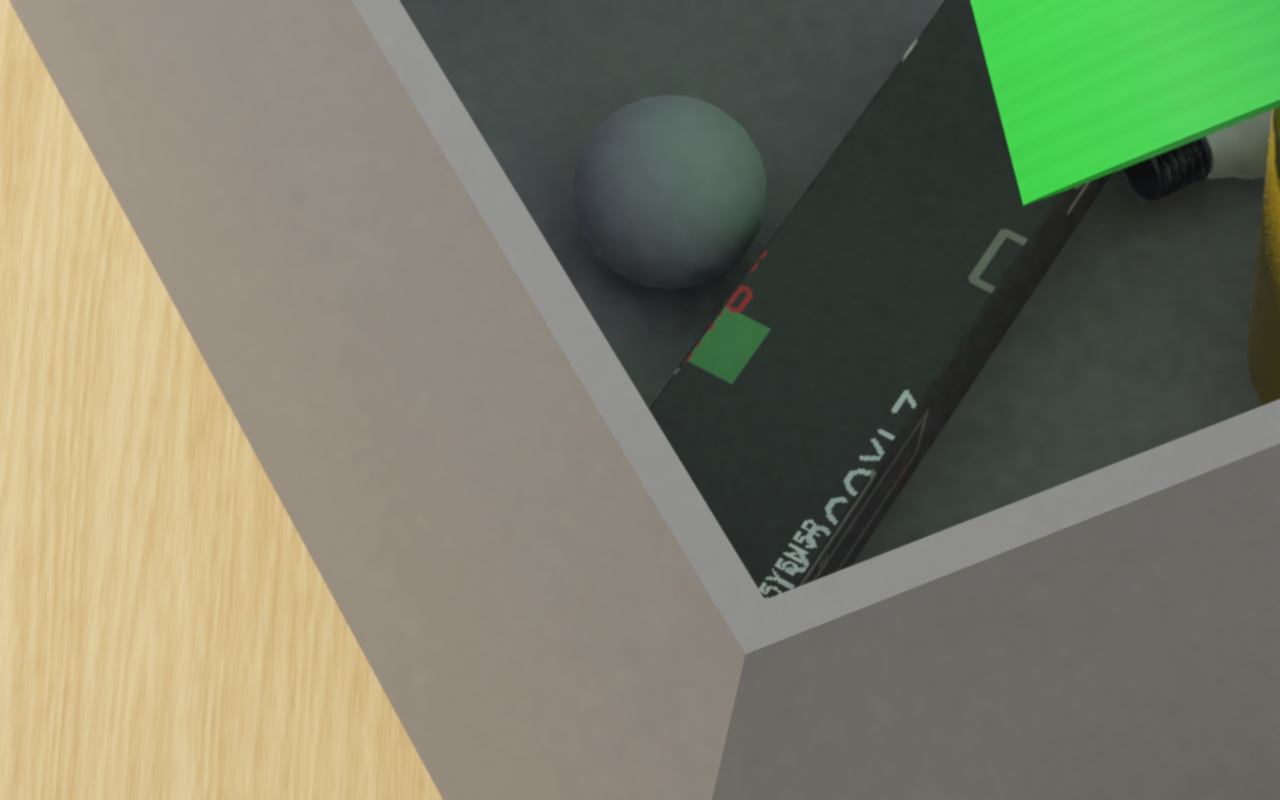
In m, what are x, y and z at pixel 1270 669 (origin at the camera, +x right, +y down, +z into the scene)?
(0.108, 0.046, 0.679)

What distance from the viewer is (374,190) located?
2.175ft

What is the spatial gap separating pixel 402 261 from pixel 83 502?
14.5cm

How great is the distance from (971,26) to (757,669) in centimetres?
27.8

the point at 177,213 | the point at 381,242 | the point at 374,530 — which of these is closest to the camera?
the point at 381,242

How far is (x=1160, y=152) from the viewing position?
29.86 inches

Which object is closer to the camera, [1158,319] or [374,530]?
[374,530]

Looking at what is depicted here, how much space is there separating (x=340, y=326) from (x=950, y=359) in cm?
13.4

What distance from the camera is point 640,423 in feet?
1.96

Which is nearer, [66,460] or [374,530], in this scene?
[374,530]

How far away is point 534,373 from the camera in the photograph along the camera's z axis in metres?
0.62

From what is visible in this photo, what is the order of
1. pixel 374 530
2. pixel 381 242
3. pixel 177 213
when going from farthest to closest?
pixel 177 213 → pixel 374 530 → pixel 381 242

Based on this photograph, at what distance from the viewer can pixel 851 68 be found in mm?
863

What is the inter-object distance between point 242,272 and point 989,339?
0.16 meters

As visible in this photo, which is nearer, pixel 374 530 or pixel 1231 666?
pixel 1231 666

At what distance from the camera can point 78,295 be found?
0.81 meters

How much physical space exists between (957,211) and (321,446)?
0.14 meters

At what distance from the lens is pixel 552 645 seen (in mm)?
657

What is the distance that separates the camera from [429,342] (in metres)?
0.66

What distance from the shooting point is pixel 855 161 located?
2.635ft

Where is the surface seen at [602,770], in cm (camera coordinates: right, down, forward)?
(-0.6, 6.1, 65.5)

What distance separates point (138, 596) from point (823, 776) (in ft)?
0.64

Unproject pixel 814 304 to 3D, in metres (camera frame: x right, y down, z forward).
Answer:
(0.035, -0.019, 0.781)
